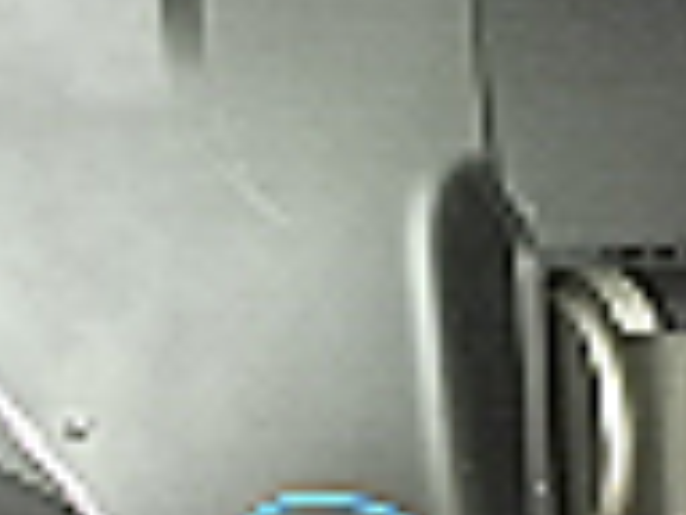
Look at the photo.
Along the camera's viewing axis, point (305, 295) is 0.420 m out.
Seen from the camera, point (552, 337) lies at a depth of 0.392 m.
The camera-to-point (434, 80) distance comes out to 0.454 m.
